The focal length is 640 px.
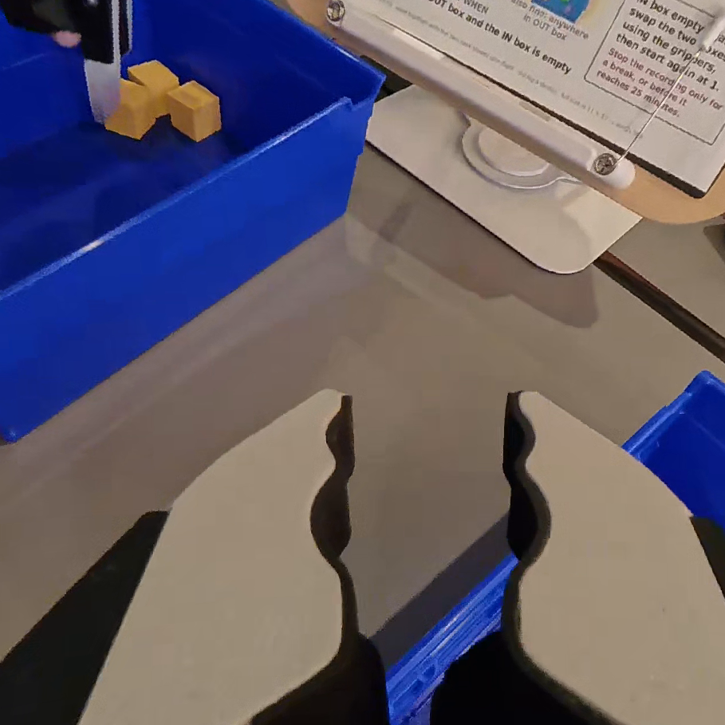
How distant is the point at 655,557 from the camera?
8.0 cm

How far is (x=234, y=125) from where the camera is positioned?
51.4 centimetres

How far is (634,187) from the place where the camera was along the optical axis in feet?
1.229

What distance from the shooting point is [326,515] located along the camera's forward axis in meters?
0.095

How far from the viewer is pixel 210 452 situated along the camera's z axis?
357 mm
